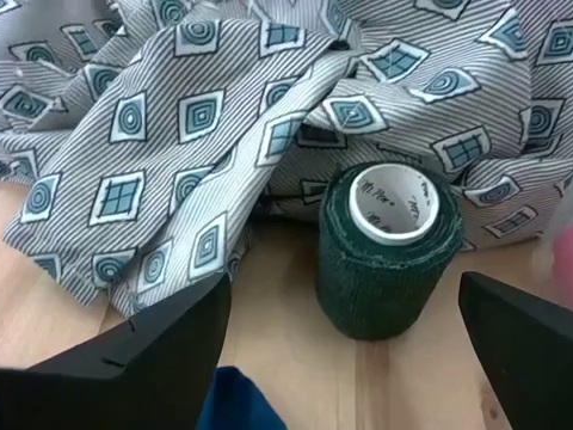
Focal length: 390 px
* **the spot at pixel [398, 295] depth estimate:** 12 cm
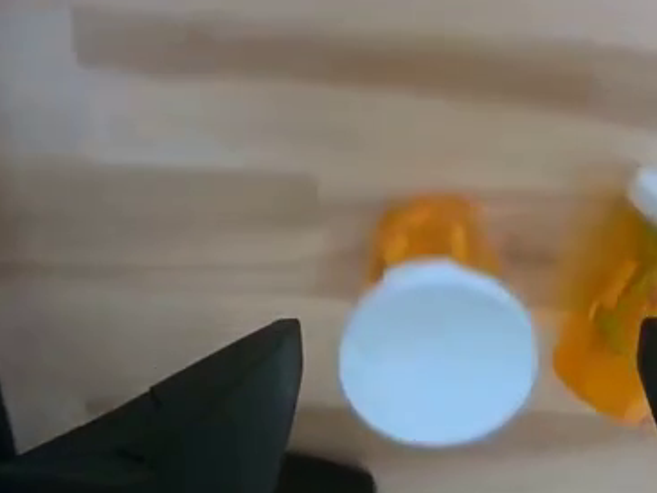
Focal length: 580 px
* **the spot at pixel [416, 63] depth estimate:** 17 cm
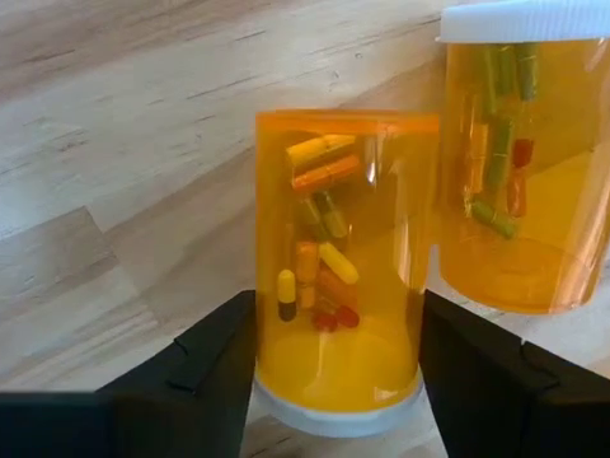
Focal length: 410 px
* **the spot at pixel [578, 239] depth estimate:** 9 cm
